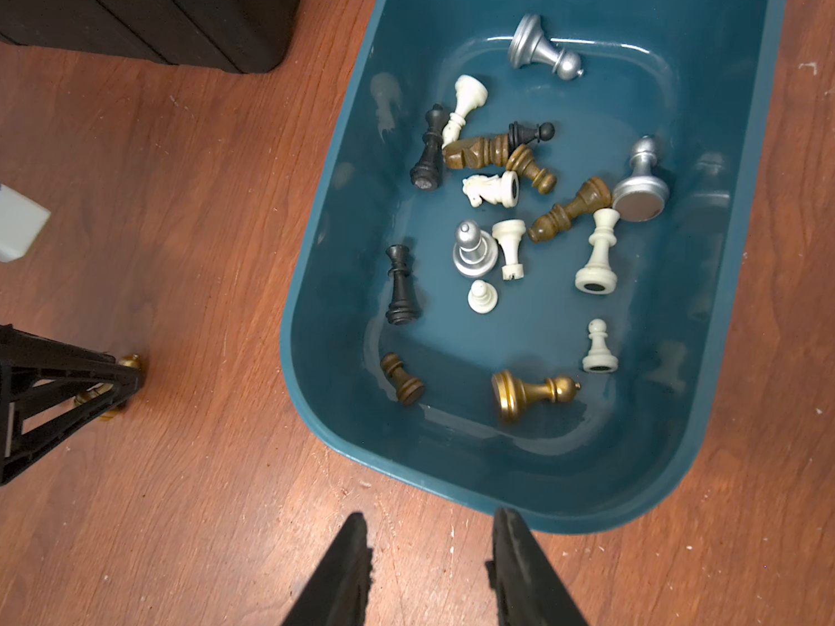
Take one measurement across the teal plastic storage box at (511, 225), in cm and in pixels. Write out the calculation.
Actual size ≈ 16.6 cm
Edges: (320, 180), (738, 279)
Size in the image = √((738 - 320)² + (279 - 180)²) = 430 px
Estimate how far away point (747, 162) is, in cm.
13.0
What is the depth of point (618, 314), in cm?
19.2
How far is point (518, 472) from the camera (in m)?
0.172
